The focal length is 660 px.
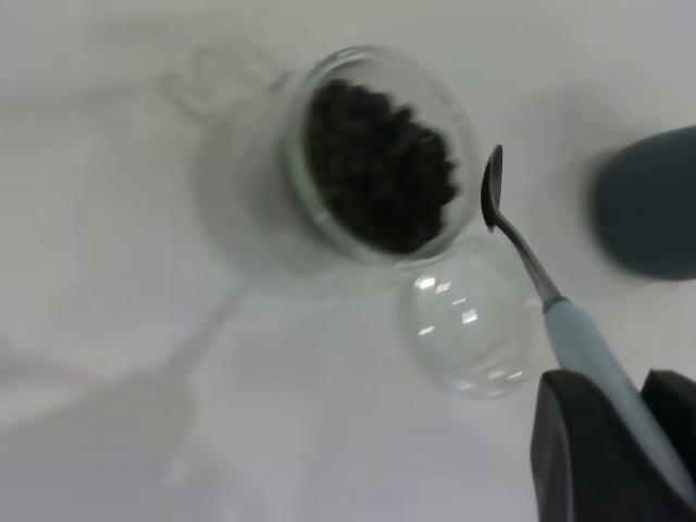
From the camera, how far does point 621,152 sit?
0.442 m

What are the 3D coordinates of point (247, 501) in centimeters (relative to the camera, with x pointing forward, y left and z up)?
(29.4, 4.7, -10.2)

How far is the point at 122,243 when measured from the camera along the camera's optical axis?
28.5 cm

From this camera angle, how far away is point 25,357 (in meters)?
0.259

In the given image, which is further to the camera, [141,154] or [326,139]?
[141,154]

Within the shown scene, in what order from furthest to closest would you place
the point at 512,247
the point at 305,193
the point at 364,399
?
the point at 512,247
the point at 364,399
the point at 305,193

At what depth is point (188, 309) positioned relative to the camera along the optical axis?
295mm

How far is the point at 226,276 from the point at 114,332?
5.5cm

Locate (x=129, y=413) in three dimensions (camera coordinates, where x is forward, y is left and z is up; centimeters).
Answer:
(27.5, 9.2, -6.0)

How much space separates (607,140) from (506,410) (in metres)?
0.211

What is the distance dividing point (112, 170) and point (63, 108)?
0.103ft

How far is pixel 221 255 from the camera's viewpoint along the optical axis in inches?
12.09

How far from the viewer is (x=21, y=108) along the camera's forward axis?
273 mm

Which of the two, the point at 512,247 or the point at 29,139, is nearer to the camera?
the point at 29,139

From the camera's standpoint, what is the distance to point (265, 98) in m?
0.333

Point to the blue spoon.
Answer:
(582, 350)

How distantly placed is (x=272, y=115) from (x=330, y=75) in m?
0.082

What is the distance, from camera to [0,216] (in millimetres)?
263
